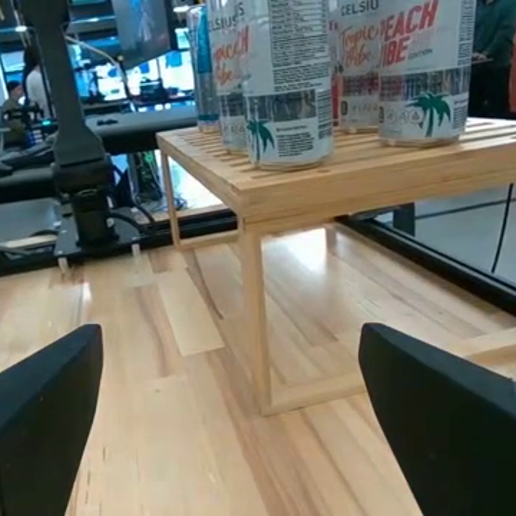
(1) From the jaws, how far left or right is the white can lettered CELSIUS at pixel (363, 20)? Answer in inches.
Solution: That's 4.9 inches to the right.
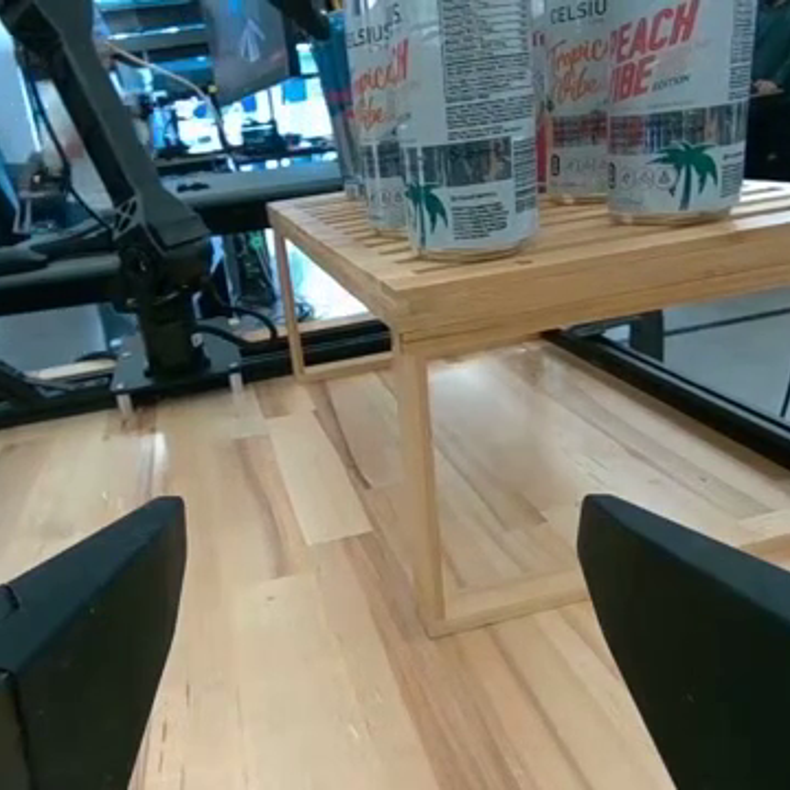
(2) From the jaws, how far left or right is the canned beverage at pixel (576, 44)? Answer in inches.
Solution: That's 4.8 inches to the right.
